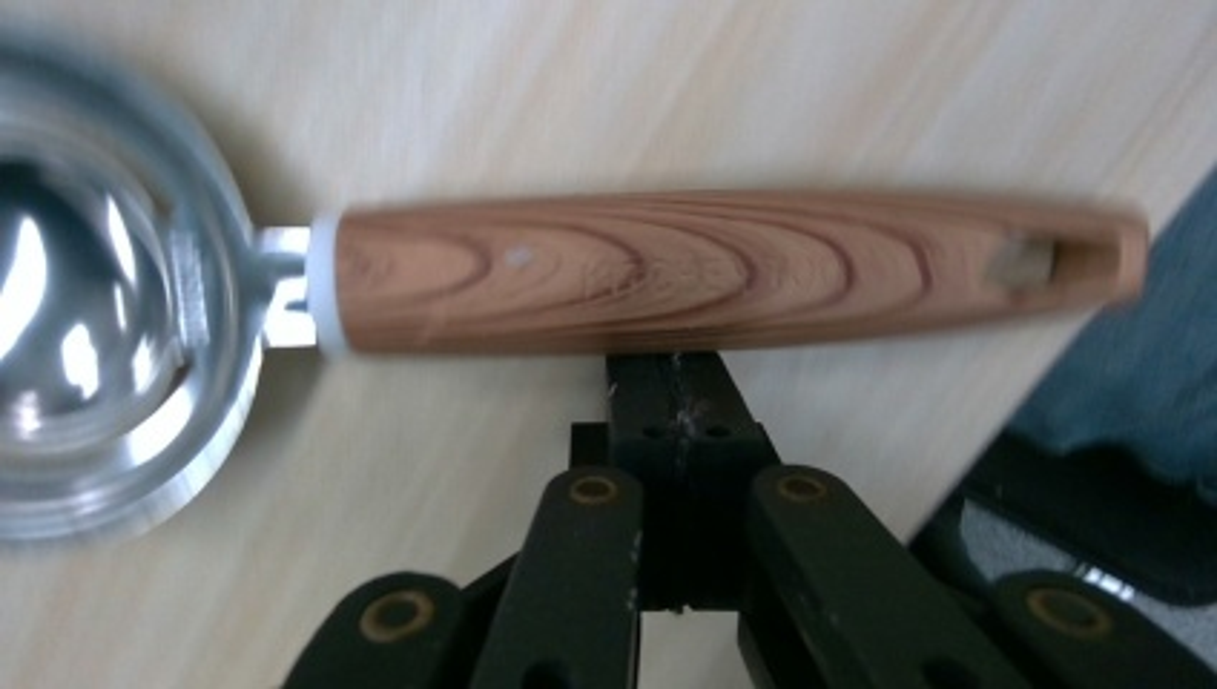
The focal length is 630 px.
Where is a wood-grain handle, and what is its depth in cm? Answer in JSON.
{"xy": [719, 274], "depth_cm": 11.8}
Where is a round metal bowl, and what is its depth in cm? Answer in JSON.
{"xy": [101, 288], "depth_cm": 11.6}
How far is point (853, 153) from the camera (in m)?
0.146
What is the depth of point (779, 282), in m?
0.128
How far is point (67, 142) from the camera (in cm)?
10.5
